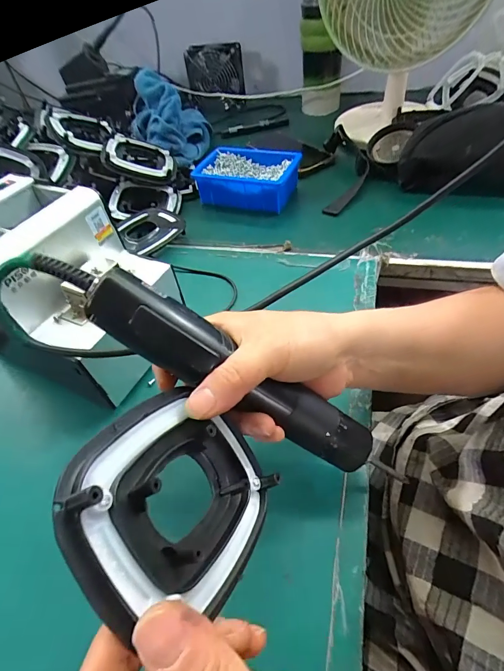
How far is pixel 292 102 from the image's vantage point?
0.875 metres

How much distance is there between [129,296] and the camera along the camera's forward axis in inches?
7.96

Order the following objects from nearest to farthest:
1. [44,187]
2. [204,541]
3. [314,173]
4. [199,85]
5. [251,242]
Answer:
[204,541], [44,187], [251,242], [314,173], [199,85]

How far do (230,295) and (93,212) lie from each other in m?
0.171

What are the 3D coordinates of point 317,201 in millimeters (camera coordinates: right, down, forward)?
(100, -203, 543)

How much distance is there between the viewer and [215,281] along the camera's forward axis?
1.458ft

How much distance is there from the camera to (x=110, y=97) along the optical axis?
0.774 metres

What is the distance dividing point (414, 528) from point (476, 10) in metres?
0.632

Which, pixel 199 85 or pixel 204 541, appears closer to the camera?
pixel 204 541

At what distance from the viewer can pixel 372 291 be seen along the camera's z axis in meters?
0.401

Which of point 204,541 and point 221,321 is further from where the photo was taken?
point 221,321

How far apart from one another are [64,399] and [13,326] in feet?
0.406

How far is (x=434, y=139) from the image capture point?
500mm

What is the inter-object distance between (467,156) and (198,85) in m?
0.642

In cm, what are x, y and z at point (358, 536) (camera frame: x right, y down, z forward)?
(7.3, 13.8, 24.6)

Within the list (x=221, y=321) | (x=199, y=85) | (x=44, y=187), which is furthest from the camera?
(x=199, y=85)

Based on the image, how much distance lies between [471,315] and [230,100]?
0.778 meters

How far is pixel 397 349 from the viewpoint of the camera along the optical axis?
249 mm

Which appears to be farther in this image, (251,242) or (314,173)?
(314,173)

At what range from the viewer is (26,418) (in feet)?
1.104

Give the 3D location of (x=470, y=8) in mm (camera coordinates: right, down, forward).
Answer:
(283, -425, 466)

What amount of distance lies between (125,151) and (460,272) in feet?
1.689

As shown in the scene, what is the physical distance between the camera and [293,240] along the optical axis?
0.479 meters
